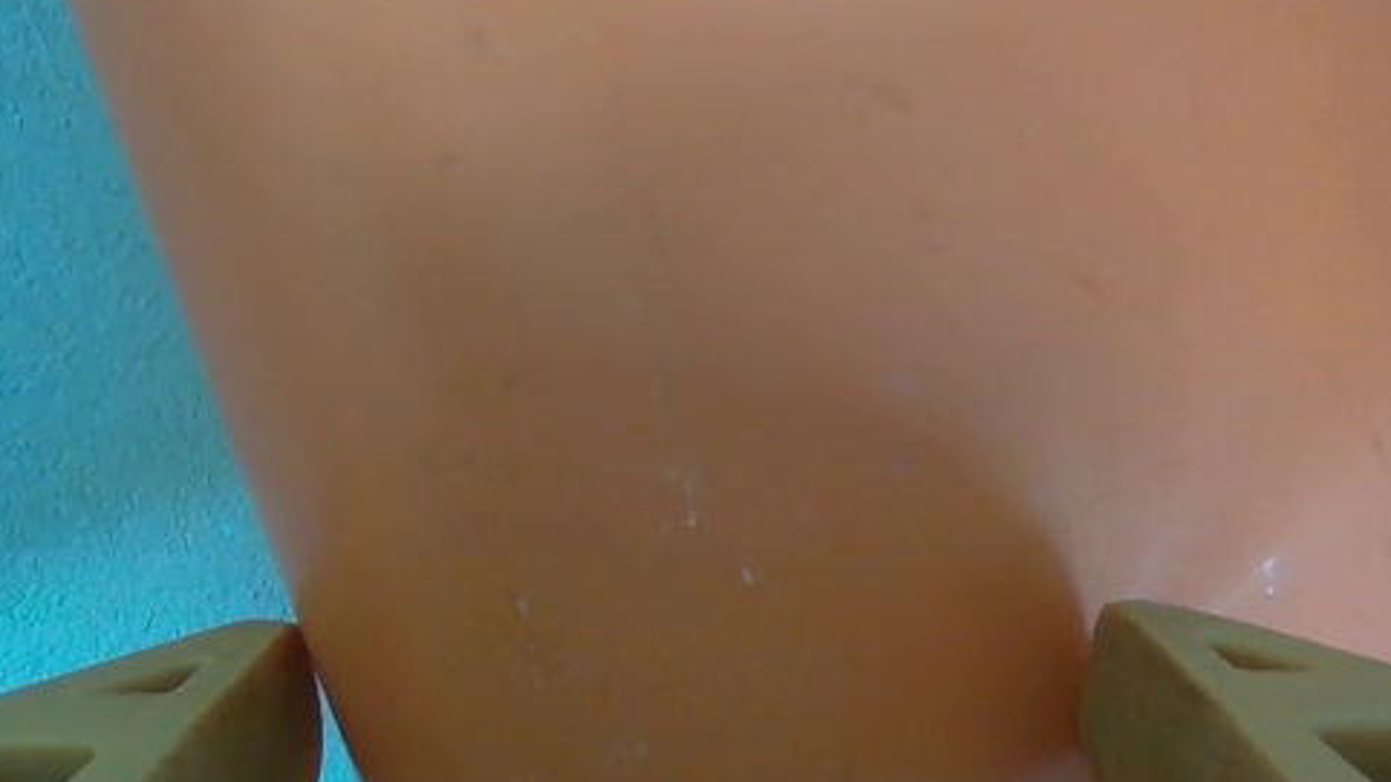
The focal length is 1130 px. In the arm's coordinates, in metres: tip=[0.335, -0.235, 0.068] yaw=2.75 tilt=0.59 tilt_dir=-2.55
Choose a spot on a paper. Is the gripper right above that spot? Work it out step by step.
Paper: at (725, 139)
Where the gripper would land: (693, 659)
Error right in the image ≈ 0.000 m
Error up in the image ≈ 0.043 m
Image right, in the arm's axes = (cos(yaw), sin(yaw)) = (cos(2.75), sin(2.75)) = (-0.924, 0.382)
Image up, in the arm's axes = (-sin(yaw), cos(yaw)) = (-0.382, -0.924)
Move = error right × image right + error up × image up = 0.000 × (-0.924, 0.382) + 0.043 × (-0.382, -0.924) = (-0.016, -0.040) m
Goal = tip + move = (0.335, -0.235) + (-0.016, -0.040) = (0.319, -0.275) m
Length of the move = √((-0.016)² + (-0.040)²) = 0.043 m
Lined up (within 0.02 m)? 0.043 ≥ 0.02, so no
